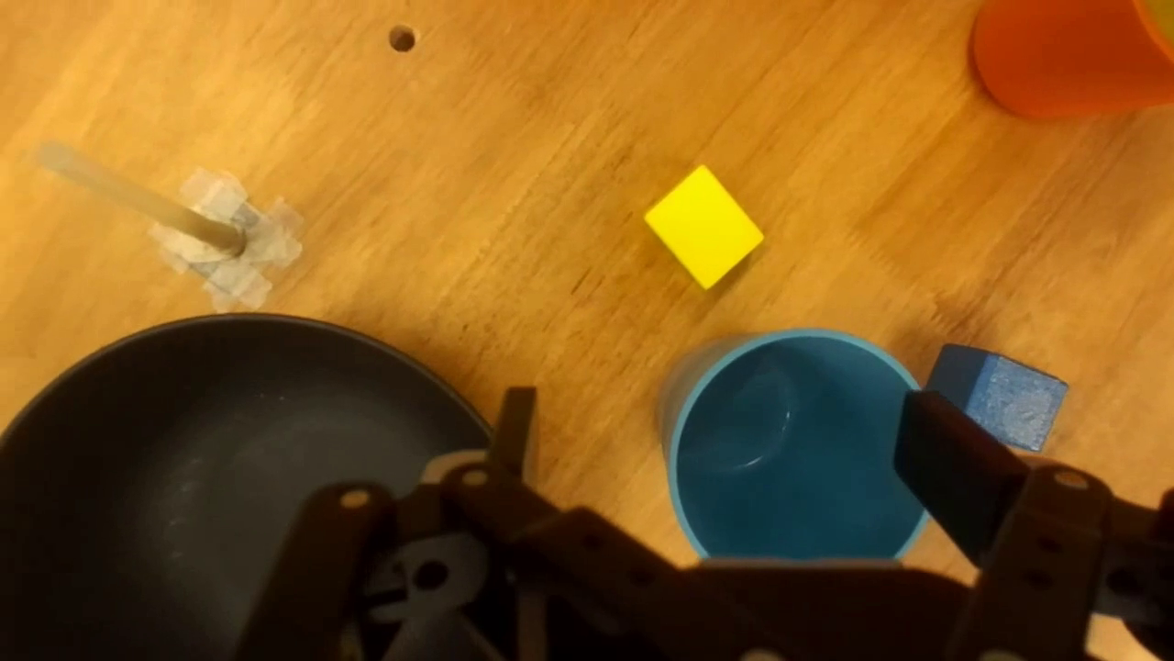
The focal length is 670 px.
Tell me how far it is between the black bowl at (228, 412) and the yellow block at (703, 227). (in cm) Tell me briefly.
Roughly 18.5 centimeters.
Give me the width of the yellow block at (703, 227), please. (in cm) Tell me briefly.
3.5 centimeters
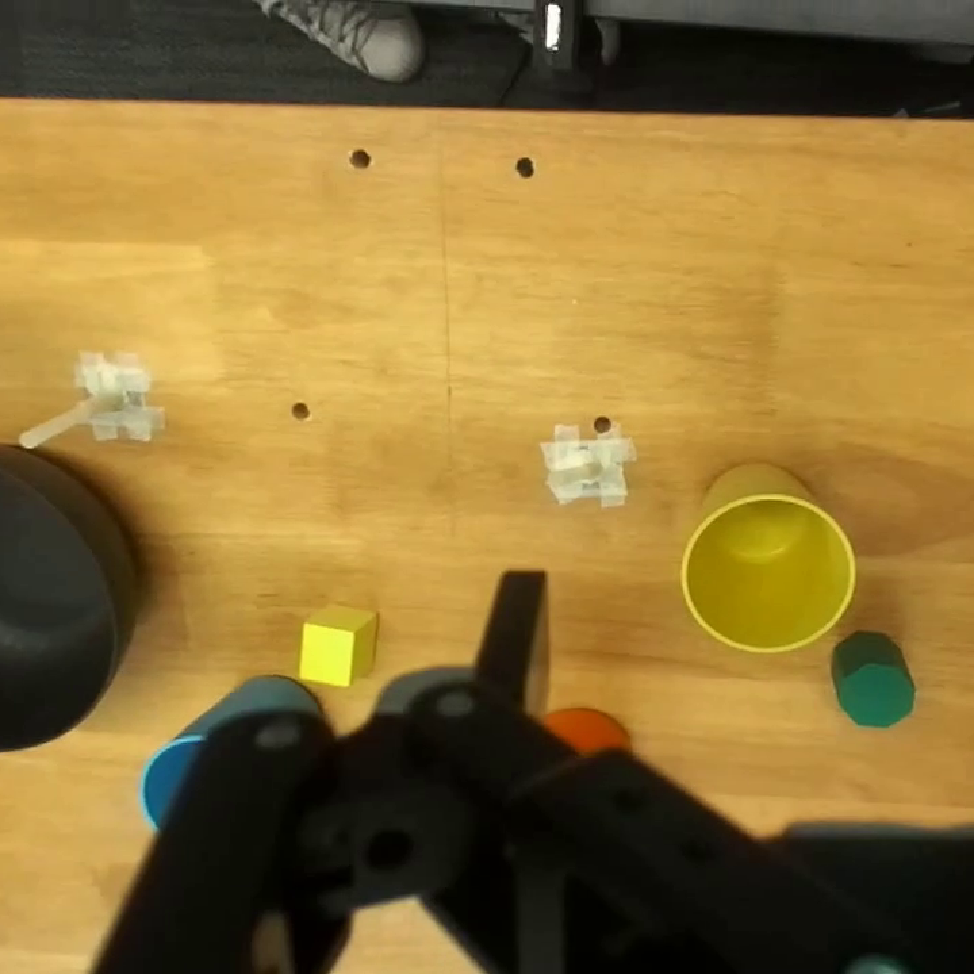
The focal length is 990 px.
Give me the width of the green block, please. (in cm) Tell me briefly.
3.9 centimeters
